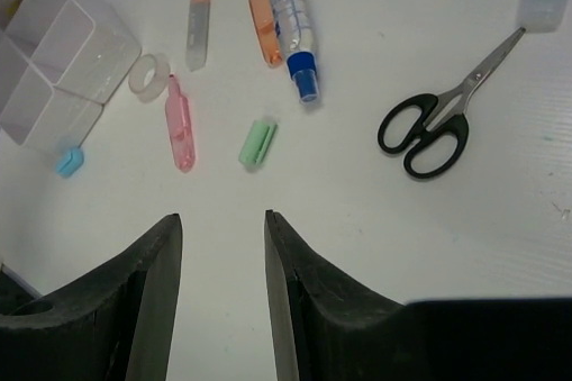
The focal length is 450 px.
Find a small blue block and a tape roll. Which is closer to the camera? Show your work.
Small blue block: at (72, 160), depth: about 57.4 cm
Tape roll: at (150, 73), depth: about 52.0 cm
Depths: 52.0 < 57.4
Answer: tape roll
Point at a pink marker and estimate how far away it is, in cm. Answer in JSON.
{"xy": [176, 103], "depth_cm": 46.9}
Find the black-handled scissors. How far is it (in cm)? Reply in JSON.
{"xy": [452, 121], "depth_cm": 29.5}
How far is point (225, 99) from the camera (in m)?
0.44
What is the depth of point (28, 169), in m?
0.68
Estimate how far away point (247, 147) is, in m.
0.38
